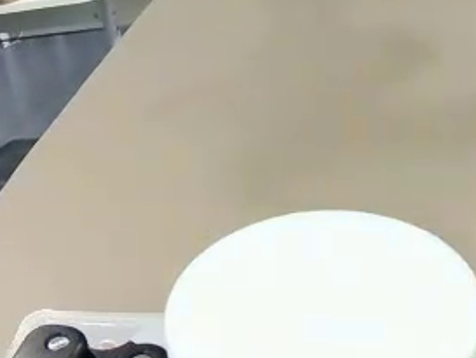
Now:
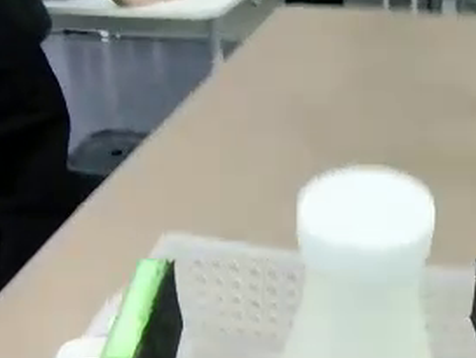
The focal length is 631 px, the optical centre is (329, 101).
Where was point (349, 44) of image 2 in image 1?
[257, 1]
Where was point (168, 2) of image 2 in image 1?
out of view
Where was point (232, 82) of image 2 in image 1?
[124, 66]
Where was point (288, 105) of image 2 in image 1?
[192, 82]
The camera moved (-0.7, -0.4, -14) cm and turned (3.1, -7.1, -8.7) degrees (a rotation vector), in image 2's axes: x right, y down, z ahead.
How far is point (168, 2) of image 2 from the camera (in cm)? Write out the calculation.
Match in image 1: out of view, so can't triangulate
Depth by eye ≈ 128.5 cm
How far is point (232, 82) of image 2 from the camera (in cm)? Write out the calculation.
Match in image 1: (124, 66)
Lens distortion: too large to triangulate
Depth by eye ≈ 83.7 cm
